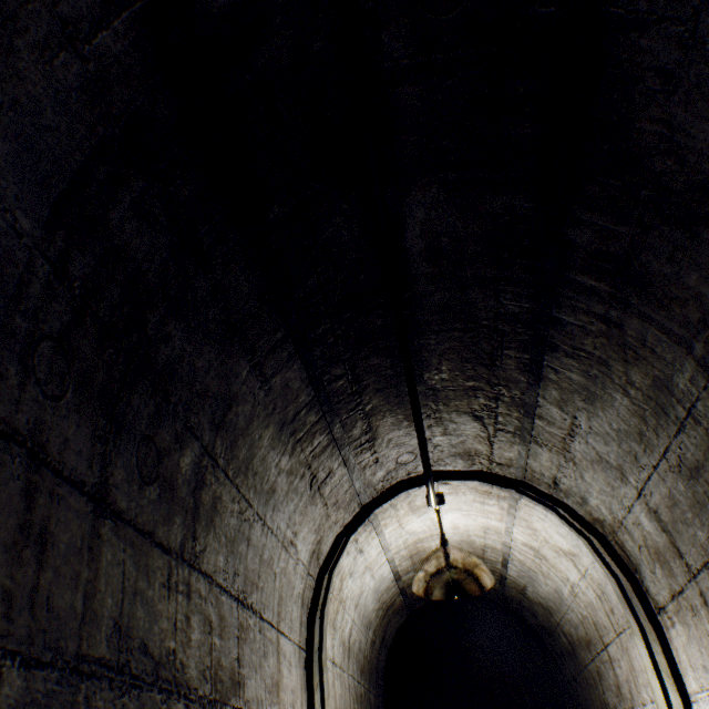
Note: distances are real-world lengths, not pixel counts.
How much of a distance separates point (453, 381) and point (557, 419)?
1.51ft

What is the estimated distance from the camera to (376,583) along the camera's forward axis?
2.67m

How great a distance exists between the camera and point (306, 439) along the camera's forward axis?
4.91 feet

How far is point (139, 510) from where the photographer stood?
3.01 feet

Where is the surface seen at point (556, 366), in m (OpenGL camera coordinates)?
(0.76, -0.04, -1.33)

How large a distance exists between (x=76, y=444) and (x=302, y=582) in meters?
1.42

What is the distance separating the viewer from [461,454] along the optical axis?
1.88 metres

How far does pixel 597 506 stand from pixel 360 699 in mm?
2366

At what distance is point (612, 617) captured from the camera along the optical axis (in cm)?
202

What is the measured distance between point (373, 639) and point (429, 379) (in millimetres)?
2731

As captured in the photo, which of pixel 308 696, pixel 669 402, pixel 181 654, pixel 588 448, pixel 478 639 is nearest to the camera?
pixel 181 654

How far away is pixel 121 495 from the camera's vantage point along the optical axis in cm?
87

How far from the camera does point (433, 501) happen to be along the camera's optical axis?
5.43 ft

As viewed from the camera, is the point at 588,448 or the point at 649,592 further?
the point at 649,592

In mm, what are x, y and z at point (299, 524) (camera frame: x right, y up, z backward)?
(-258, -802, -1671)

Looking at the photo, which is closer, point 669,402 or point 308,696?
point 669,402

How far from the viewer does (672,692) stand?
157cm

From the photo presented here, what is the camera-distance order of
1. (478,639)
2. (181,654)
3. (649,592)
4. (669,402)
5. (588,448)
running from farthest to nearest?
1. (478,639)
2. (649,592)
3. (588,448)
4. (669,402)
5. (181,654)

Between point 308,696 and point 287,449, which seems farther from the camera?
point 308,696

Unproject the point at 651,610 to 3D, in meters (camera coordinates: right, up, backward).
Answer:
(1.36, -1.17, -1.62)

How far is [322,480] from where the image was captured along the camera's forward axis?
1688 mm

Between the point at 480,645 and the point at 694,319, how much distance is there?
235 inches

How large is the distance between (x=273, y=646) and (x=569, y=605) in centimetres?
214
